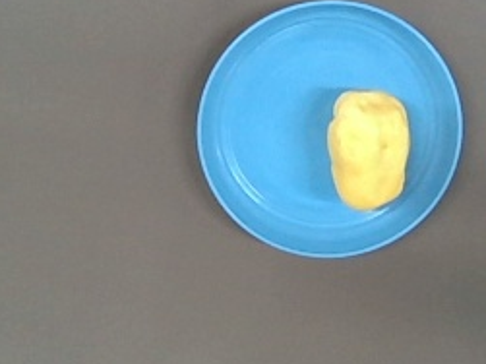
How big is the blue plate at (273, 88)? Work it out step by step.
Physical size ≈ 19.8 cm
Opposite edges: (198, 128), (461, 128)
Size in the image = 461 - 198 = 263 px
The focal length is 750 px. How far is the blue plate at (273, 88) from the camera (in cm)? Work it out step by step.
Depth = focal length · physical size / size in the image = 750 · 19.8 / 263 = 56.5 cm
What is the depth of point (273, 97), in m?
0.571
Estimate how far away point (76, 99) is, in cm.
57.9
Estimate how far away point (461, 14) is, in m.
0.561
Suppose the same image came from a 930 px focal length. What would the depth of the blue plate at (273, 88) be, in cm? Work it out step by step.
Depth = focal length · physical size / size in the image = 930 · 19.8 / 263 = 70.0 cm
